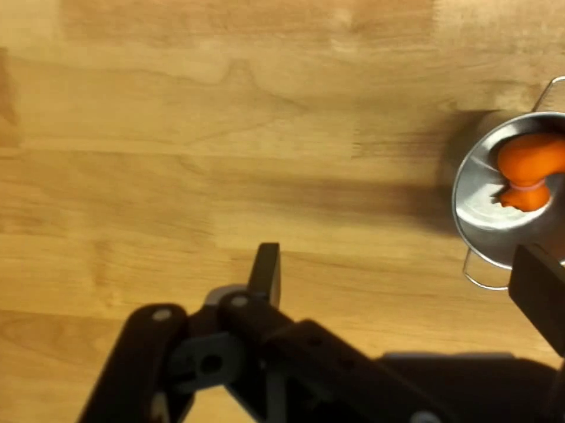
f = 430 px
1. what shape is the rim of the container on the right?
Round
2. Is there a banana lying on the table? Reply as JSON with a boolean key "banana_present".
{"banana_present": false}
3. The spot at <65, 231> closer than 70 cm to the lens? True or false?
True
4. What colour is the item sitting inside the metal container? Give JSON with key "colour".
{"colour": "orange"}
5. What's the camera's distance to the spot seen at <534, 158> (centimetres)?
26.9 cm
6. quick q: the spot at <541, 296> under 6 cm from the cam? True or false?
False
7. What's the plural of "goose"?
Geese
